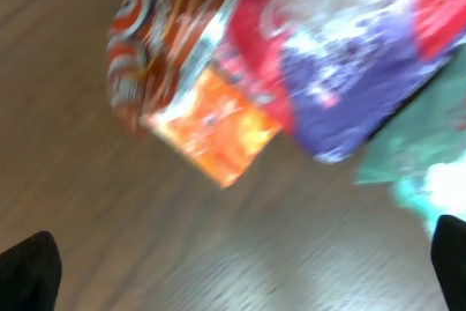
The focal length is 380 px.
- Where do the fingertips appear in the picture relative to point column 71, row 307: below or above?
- Above
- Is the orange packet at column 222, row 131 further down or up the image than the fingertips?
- Up
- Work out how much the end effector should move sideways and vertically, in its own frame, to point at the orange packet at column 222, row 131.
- Left by 0.9 cm, down by 2.7 cm
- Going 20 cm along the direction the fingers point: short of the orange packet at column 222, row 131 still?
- No
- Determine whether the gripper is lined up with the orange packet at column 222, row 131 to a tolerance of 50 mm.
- Yes
